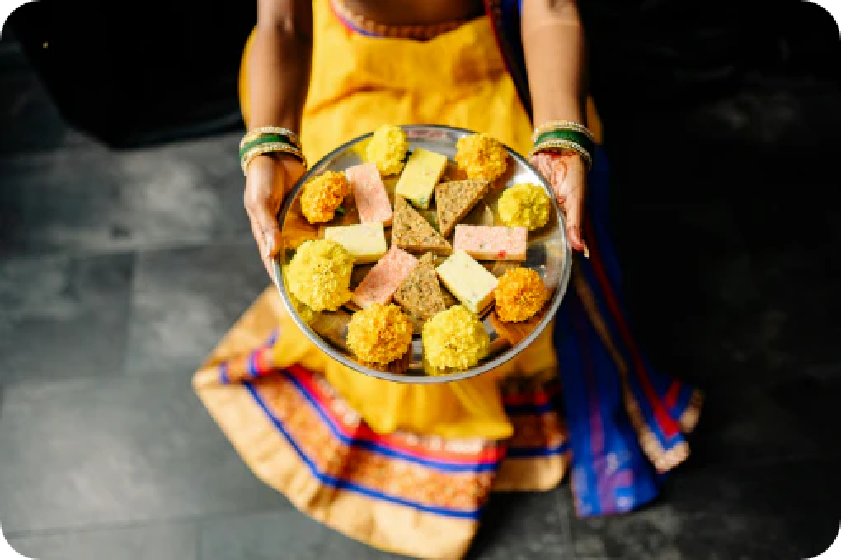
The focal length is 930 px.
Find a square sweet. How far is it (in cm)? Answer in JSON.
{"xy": [492, 242], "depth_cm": 89.7}
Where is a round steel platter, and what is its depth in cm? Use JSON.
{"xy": [500, 333], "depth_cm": 86.6}
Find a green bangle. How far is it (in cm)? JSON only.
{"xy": [269, 150], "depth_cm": 92.6}
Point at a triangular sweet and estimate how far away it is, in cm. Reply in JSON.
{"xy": [421, 290], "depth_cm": 88.9}
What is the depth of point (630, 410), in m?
1.134
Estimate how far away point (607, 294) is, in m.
1.089
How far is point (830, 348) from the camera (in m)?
1.217
